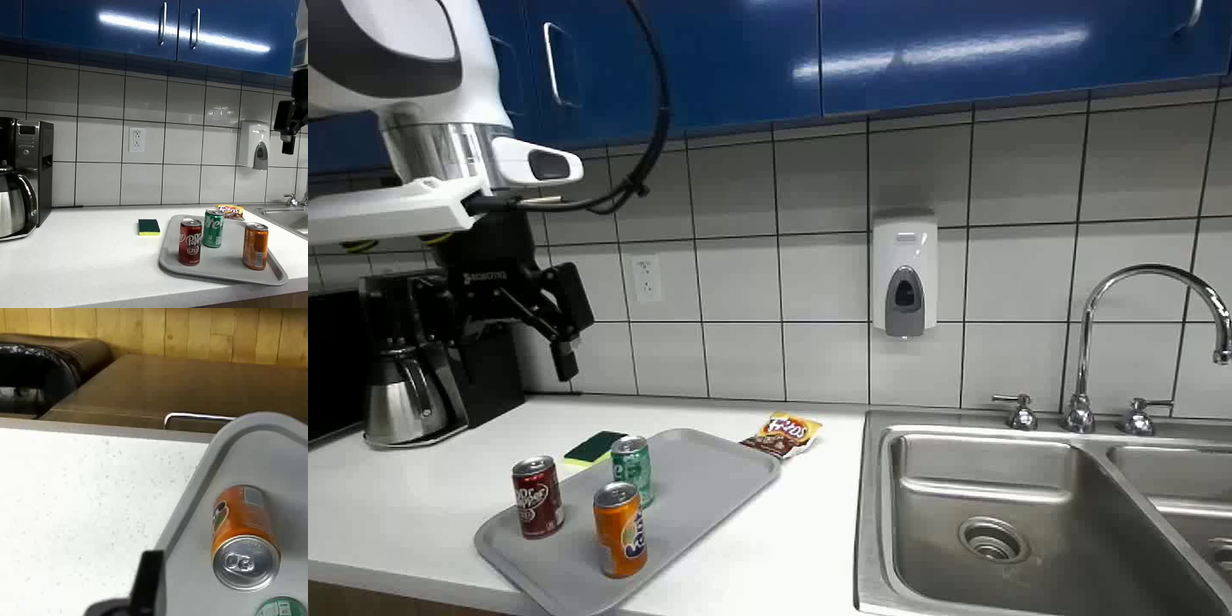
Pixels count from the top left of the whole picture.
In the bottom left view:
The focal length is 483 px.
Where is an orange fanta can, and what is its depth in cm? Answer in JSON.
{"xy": [242, 517], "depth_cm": 40.3}
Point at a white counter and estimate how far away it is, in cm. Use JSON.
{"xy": [61, 512], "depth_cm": 49.3}
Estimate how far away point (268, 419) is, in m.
0.43
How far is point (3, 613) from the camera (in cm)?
55.0
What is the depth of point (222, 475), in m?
0.47
